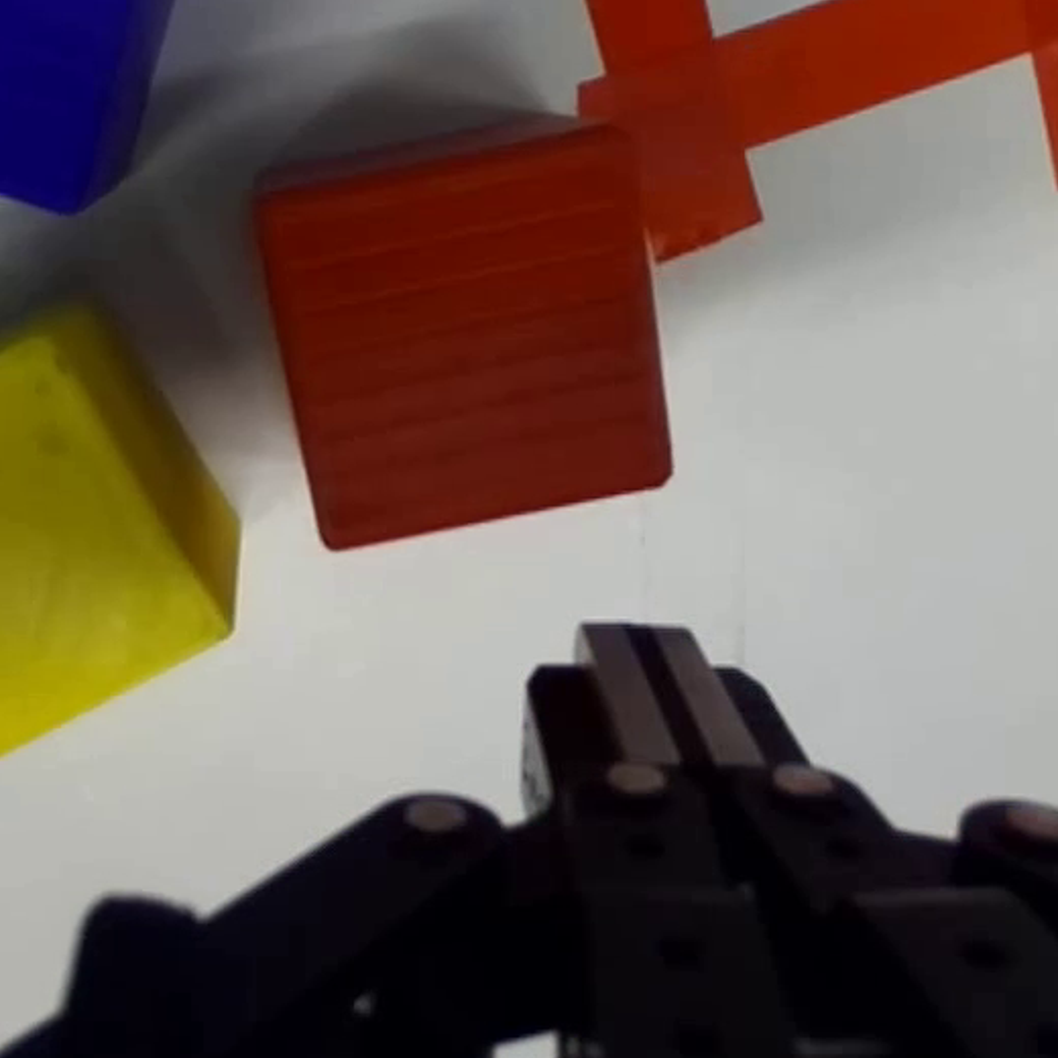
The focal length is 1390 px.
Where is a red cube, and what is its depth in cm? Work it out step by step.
Pixel: (454, 247)
Edge pixels: (435, 141), (508, 514)
Size in the image = √((508 - 435)² + (514 - 141)²) = 380 px
True size ≈ 5.0 cm
Distance from the camera = focal length × true size / size in the image = 1390 × 5.0 / 380 = 18.3 cm
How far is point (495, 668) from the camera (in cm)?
25.1
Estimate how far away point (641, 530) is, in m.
0.24
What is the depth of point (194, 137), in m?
0.22
